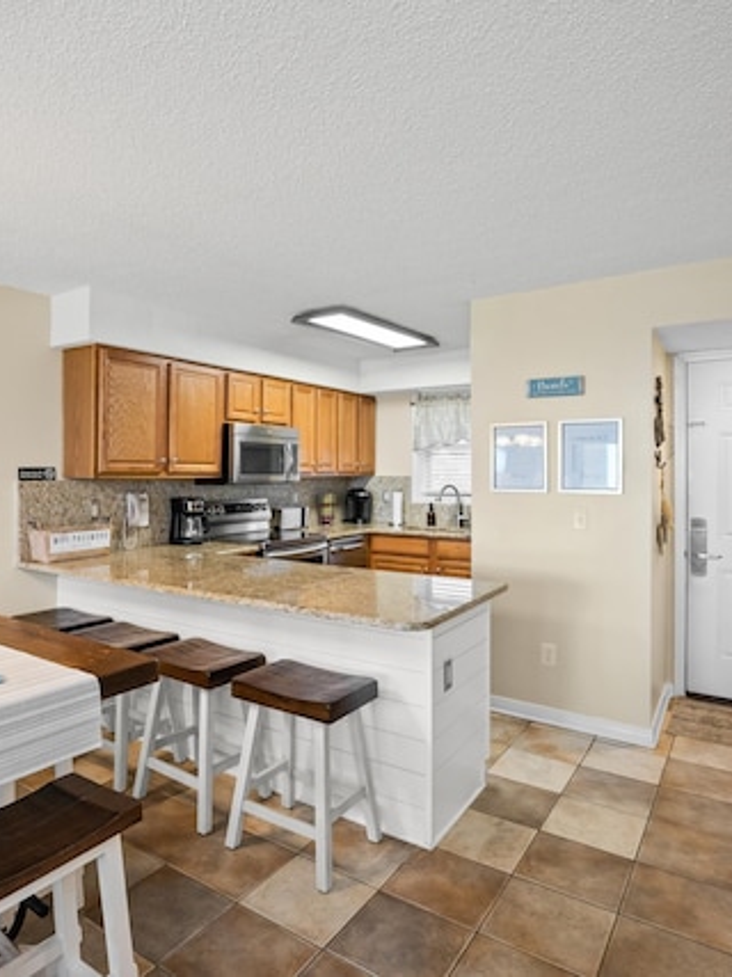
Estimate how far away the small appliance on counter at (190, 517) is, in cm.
452.7
